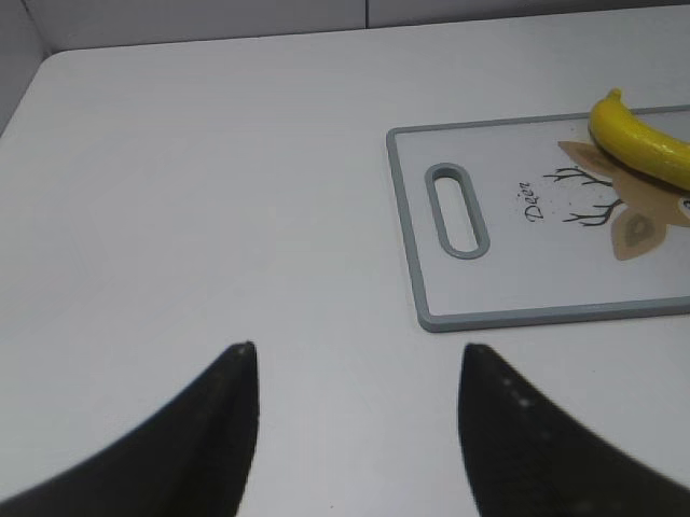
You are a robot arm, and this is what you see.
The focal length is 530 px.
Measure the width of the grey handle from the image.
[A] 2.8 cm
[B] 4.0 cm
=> B
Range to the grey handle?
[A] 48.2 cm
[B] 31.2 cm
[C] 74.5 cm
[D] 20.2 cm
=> A
